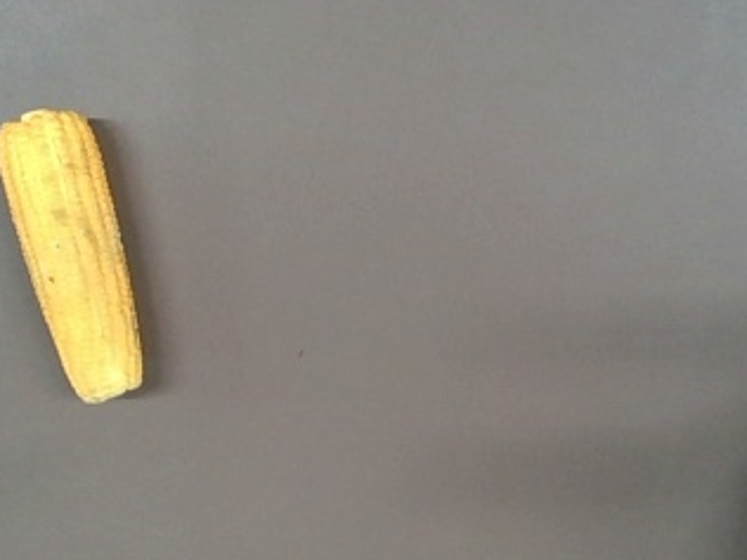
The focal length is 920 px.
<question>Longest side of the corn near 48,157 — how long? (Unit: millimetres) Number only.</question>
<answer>151</answer>
